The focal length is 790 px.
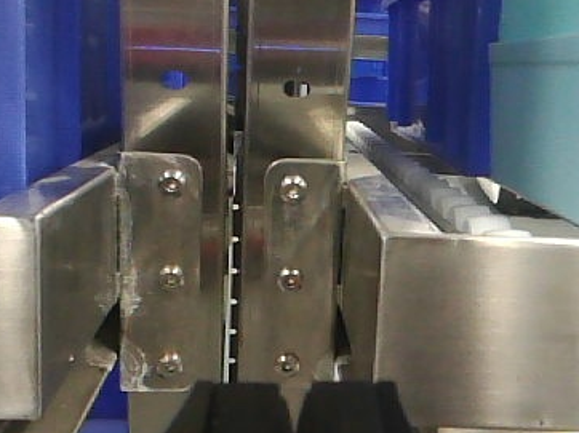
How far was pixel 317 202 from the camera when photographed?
0.381m

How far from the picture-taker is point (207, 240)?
38.7 cm

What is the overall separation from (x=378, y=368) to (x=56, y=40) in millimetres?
227

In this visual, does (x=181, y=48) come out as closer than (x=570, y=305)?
No

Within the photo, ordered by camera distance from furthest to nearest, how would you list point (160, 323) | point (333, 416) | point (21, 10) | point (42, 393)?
point (160, 323) > point (21, 10) > point (42, 393) > point (333, 416)

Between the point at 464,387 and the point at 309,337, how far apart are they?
0.413 ft

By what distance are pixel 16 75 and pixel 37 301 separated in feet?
0.393

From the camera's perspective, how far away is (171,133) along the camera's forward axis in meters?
0.370

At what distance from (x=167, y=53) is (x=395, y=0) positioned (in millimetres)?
575

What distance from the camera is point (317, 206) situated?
381mm

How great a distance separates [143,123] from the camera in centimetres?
36.5

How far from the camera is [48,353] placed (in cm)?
27.1

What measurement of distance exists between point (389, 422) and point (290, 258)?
11.32 inches

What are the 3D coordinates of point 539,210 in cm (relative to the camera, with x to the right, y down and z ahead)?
(11.5, -0.3, 36.8)

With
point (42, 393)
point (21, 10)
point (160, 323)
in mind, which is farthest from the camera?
point (160, 323)

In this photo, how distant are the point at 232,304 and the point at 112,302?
0.059 meters

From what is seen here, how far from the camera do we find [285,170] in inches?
14.85

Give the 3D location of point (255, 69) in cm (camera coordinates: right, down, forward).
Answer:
(-1.6, -6.9, 36.9)

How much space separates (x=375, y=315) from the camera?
0.295 m

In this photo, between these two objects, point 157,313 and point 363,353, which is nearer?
point 363,353

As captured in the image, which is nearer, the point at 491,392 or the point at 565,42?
the point at 491,392

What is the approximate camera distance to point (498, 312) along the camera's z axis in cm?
28.3

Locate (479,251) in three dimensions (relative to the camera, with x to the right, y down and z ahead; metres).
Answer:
(0.067, 0.012, 0.280)
